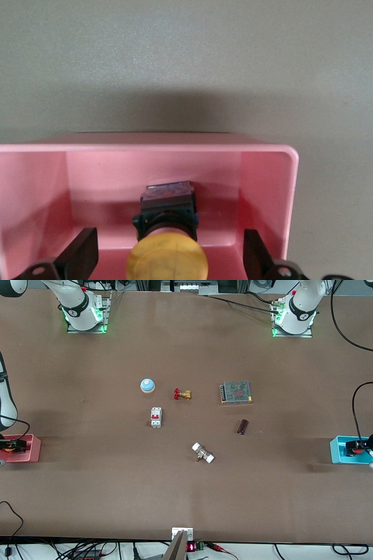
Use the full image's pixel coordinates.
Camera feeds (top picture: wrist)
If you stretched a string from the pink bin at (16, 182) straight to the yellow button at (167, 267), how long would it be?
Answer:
About 0.085 meters.
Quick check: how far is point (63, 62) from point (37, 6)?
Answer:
About 0.037 meters.
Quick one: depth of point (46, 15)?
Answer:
About 0.167 meters.
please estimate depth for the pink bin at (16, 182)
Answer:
About 0.128 meters.
